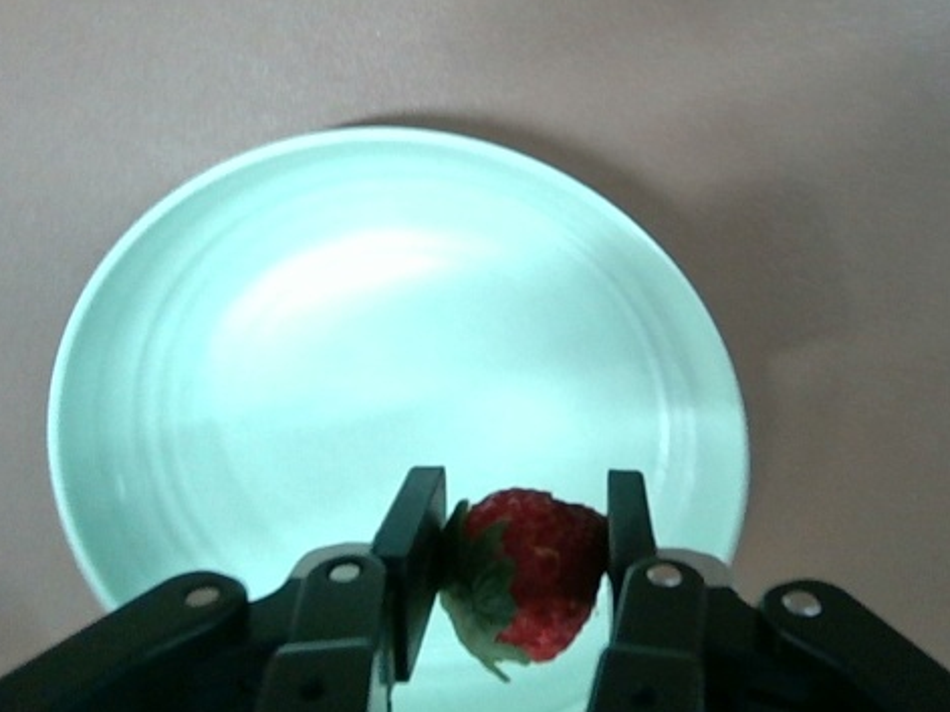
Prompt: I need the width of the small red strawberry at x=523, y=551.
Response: ~28 mm

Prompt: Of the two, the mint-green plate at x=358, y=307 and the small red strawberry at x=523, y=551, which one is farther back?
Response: The mint-green plate

